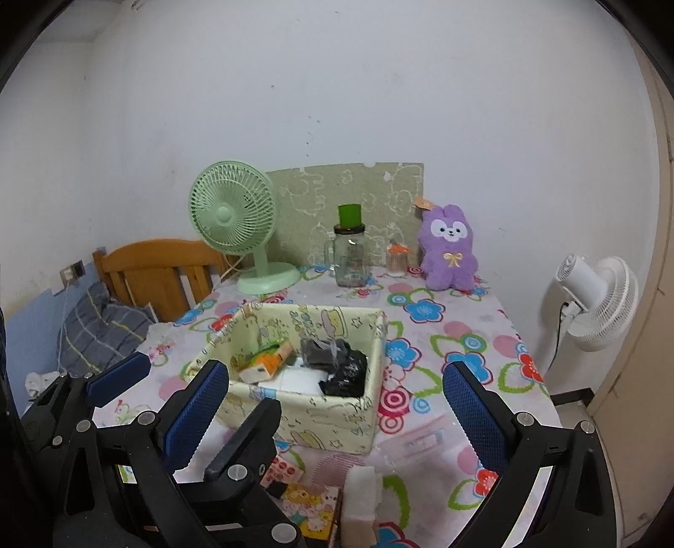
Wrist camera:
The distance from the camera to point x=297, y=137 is 0.600m.
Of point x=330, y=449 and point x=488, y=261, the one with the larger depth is point x=488, y=261.
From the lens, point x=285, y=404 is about 0.208m away.
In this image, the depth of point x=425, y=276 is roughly 0.625m.
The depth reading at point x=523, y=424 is 0.057m.
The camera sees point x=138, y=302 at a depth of 0.968m.
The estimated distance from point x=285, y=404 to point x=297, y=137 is 0.639m.
